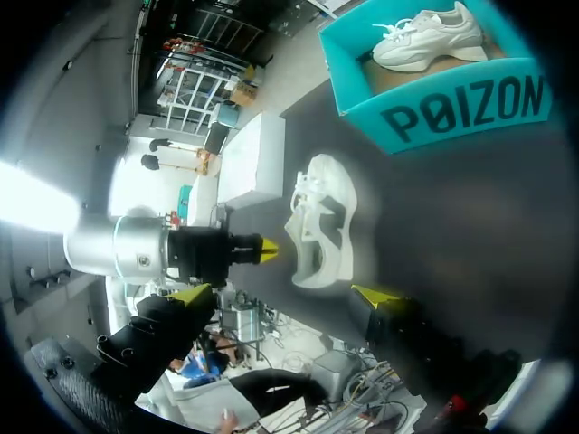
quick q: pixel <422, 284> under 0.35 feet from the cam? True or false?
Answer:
False
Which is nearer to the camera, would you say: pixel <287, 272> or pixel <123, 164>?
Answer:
Pixel <287, 272> is closest.
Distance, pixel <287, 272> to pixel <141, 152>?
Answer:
Just about 16.8 feet.
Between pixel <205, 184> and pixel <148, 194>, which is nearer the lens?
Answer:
Pixel <205, 184> is in front.
